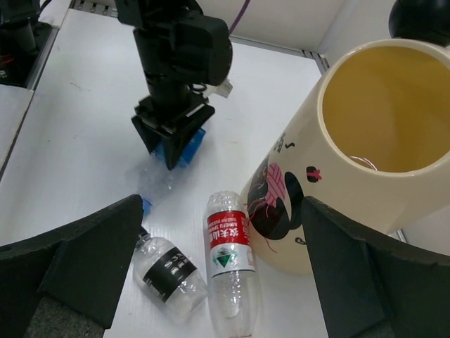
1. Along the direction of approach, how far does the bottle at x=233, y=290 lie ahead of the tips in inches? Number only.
1.1
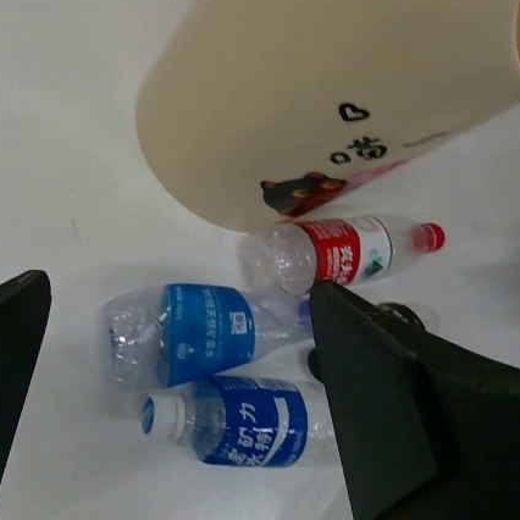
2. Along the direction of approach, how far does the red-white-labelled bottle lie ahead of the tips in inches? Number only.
6.6
